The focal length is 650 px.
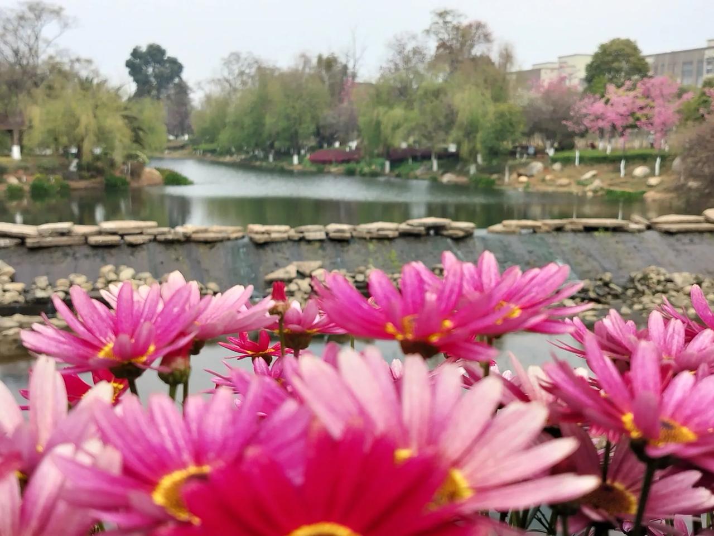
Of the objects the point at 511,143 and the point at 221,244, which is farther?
the point at 511,143

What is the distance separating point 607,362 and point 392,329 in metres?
0.13

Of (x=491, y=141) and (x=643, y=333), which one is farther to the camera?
(x=491, y=141)

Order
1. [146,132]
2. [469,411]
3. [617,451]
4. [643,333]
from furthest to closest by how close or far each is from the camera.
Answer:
[146,132], [643,333], [617,451], [469,411]

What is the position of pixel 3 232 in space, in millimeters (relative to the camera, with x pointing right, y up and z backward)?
(-3406, 341, -6262)

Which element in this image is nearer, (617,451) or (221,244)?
(617,451)

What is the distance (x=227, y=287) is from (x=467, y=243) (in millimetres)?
2670

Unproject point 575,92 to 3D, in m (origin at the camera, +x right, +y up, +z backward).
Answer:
(6.76, 5.43, -20.11)

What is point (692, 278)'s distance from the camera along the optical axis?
6.86 metres

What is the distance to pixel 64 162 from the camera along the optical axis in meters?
13.6

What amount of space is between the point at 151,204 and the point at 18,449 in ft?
42.7

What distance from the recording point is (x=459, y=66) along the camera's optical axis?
2012 cm

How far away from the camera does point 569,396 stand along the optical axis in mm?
341

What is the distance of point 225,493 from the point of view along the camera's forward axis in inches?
9.3

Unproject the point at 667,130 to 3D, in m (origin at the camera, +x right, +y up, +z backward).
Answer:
(8.45, 3.74, -17.69)

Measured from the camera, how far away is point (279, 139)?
2058 cm

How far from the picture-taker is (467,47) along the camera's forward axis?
70.2 ft

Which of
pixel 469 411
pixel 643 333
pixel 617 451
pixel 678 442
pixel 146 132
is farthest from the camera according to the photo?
pixel 146 132

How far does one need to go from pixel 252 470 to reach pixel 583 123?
2002cm

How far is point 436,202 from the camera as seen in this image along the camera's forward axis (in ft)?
40.5

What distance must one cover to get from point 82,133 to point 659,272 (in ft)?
36.2

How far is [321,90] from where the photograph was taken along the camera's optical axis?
20500 mm

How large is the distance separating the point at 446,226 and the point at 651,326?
6.85 metres
